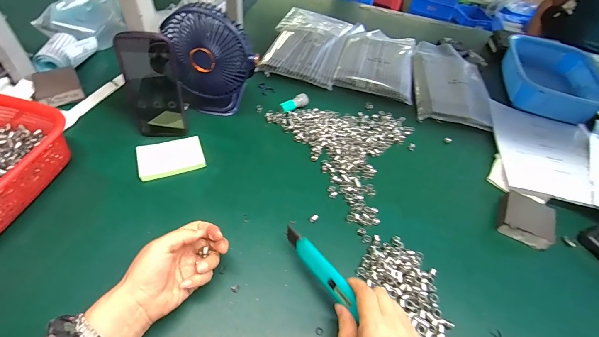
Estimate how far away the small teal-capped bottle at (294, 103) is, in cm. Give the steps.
Edge pixels: (282, 110), (308, 97)
Physical span ~ 5.9 cm
Apparent span = sqrt((308 - 282)**2 + (110 - 97)**2) = 29 px
Focal length ~ 290 px
Depth = focal length * physical span / apparent span = 290 * 5.9 / 29 = 59.0 cm
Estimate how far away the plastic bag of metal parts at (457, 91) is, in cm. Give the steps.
Edge pixels: (448, 44), (448, 122)
Physical span ~ 19.3 cm
Apparent span = 122 - 44 = 78 px
Depth = focal length * physical span / apparent span = 290 * 19.3 / 78 = 71.8 cm
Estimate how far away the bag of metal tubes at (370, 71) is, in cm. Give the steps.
Edge pixels: (333, 76), (412, 96)
Physical span ~ 21.0 cm
Apparent span = sqrt((412 - 333)**2 + (96 - 76)**2) = 81 px
Depth = focal length * physical span / apparent span = 290 * 21.0 / 81 = 75.2 cm
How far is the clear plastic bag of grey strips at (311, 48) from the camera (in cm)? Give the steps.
Edge pixels: (258, 67), (363, 26)
Physical span ~ 29.5 cm
Apparent span = sqrt((363 - 258)**2 + (67 - 26)**2) = 113 px
Depth = focal length * physical span / apparent span = 290 * 29.5 / 113 = 75.7 cm
